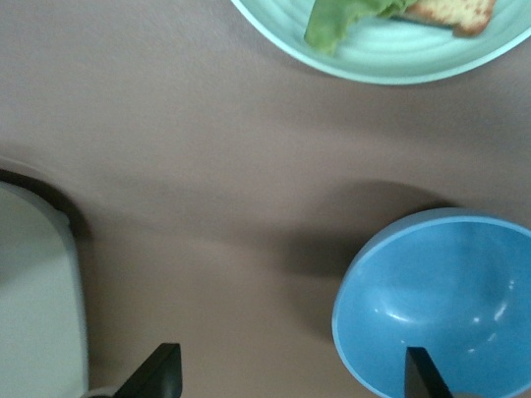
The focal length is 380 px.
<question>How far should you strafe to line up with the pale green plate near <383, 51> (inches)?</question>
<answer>right: 1.8in</answer>
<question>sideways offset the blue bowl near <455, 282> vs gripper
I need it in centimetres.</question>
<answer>right: 10.4cm</answer>
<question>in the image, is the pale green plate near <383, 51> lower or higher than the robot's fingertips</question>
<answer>higher</answer>
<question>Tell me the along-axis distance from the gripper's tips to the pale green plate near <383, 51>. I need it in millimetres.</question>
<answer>about 48mm</answer>
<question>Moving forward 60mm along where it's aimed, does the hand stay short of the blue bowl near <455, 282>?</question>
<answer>yes</answer>
